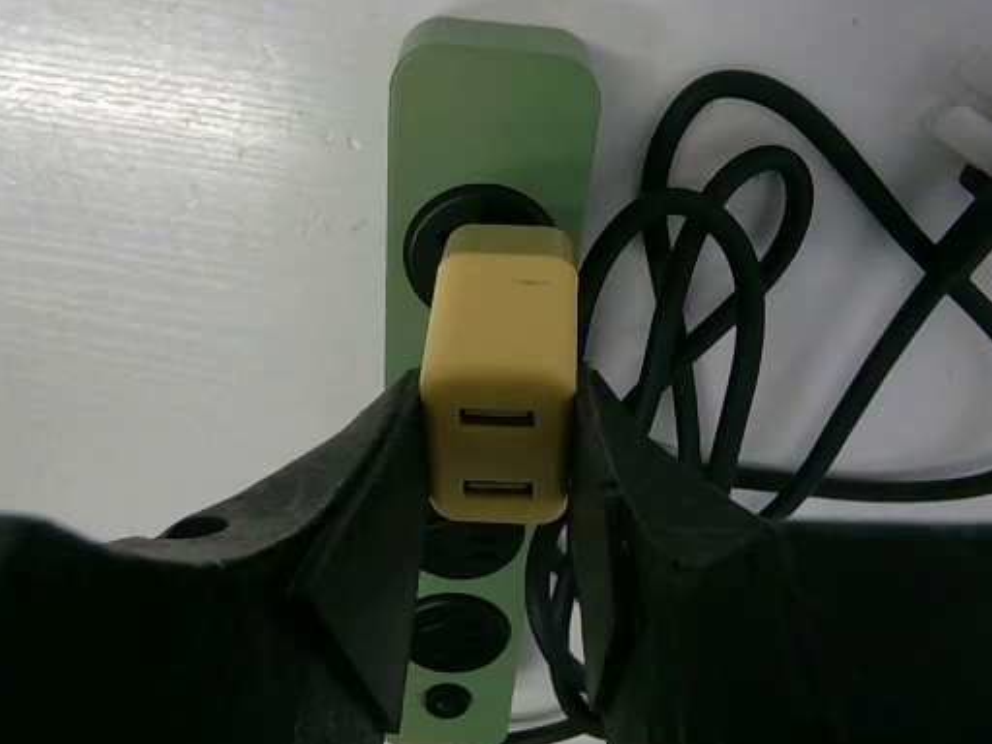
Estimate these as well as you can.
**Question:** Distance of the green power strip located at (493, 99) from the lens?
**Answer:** 16 cm.

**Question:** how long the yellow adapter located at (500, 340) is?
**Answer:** 5 cm.

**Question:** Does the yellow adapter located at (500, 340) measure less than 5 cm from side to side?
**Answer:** Yes.

